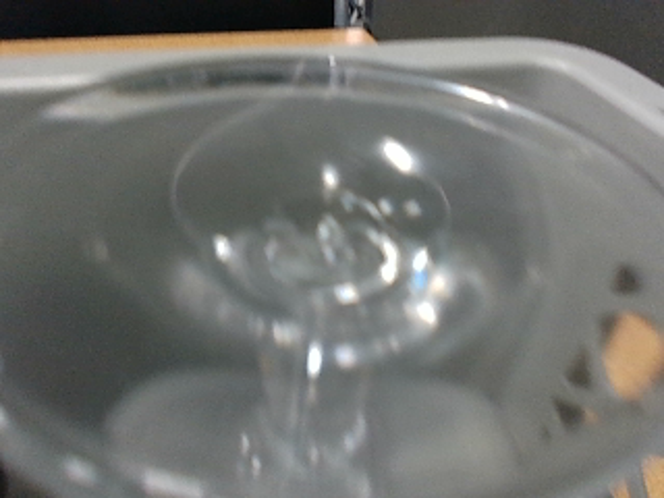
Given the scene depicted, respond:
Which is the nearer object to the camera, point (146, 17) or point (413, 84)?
point (413, 84)

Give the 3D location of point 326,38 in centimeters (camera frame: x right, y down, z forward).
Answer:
(-1.7, -22.0, 66.9)

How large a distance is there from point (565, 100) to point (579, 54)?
1.5 cm

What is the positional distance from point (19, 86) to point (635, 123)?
4.79 inches

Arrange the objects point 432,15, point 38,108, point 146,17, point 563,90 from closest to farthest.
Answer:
point 38,108 < point 563,90 < point 432,15 < point 146,17

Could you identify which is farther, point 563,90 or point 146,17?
point 146,17

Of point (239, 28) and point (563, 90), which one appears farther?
point (239, 28)

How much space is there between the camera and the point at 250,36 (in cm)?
66.9

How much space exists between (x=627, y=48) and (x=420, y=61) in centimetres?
23.4

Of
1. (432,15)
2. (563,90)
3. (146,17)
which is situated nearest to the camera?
(563,90)

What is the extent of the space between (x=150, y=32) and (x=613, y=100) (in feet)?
2.10

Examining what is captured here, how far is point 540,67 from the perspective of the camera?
5.93 inches

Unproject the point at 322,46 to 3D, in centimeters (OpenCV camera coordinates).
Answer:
(-0.5, -4.5, 14.3)

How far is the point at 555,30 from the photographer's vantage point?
387 millimetres

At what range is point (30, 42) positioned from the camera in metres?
0.63

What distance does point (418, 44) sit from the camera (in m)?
0.15

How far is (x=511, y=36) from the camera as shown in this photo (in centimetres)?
43.2

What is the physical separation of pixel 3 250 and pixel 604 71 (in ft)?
0.45

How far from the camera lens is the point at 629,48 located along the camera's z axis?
0.33 m

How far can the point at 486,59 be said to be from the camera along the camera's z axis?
14.9cm

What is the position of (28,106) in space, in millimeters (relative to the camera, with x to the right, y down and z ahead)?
(-62, -28, 125)

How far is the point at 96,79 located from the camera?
5.05 inches

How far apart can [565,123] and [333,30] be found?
23.48 inches
